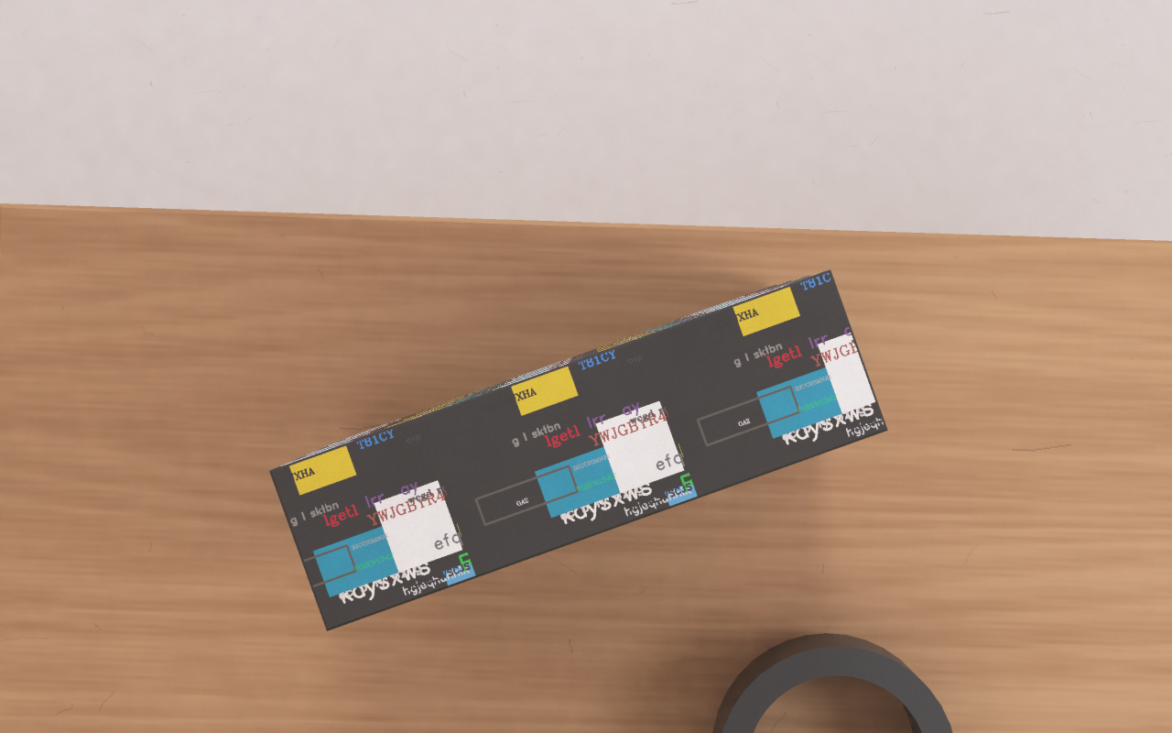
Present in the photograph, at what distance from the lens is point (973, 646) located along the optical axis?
1.13 metres

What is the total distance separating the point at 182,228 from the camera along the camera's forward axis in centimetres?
112.8

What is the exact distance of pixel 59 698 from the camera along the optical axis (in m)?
1.13

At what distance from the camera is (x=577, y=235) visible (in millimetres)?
1128

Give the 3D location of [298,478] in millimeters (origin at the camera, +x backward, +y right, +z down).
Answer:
(-858, -95, 37)

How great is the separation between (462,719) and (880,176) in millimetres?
815

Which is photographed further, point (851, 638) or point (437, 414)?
point (851, 638)

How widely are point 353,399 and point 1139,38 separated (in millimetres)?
904

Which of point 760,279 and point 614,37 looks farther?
point 614,37

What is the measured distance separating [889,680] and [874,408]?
0.837 ft

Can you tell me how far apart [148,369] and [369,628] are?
0.485 ft

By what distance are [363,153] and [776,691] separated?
849 millimetres

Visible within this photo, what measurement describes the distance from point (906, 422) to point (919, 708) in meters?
0.13

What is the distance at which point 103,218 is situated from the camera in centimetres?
112.8

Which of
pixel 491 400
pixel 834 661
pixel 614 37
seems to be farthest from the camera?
pixel 614 37

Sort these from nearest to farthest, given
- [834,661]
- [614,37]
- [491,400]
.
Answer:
[491,400] < [834,661] < [614,37]

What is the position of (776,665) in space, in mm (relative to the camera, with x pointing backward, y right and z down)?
(-1082, 80, 125)

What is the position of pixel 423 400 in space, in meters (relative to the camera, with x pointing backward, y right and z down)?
(-1.129, -0.071, 0.015)

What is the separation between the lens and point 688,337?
2.812 feet

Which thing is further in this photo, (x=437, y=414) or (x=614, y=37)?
(x=614, y=37)

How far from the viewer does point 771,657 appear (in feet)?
3.62

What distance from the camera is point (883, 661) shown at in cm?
108.2

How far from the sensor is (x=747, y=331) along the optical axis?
857 millimetres
